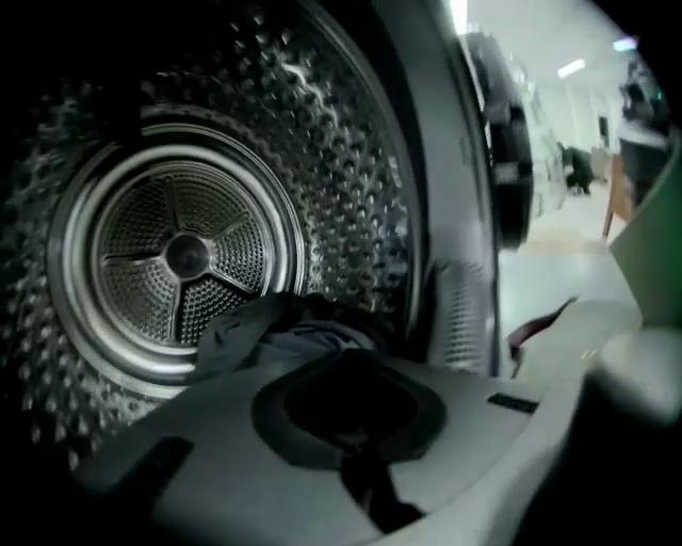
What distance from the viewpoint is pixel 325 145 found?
0.269 m

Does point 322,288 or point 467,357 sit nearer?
point 467,357

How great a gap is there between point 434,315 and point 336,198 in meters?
0.309

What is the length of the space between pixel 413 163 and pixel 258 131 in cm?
33.6

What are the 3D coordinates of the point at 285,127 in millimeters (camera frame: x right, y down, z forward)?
(-116, -294, 251)

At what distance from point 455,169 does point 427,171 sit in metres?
0.033

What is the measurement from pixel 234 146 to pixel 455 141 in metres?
0.429

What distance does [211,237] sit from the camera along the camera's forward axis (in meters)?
0.297

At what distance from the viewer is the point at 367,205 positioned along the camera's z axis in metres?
0.312

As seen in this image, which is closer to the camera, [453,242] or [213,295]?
[453,242]

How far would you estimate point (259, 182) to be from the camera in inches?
13.78

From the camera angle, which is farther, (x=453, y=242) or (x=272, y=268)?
(x=272, y=268)

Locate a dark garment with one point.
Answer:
(281, 331)

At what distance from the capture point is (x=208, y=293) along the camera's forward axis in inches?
11.58

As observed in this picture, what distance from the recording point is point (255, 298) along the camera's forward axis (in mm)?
383

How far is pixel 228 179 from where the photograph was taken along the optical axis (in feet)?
1.014

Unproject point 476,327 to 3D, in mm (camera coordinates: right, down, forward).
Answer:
(124, 52, 118)

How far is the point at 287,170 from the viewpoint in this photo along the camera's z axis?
35.0 centimetres
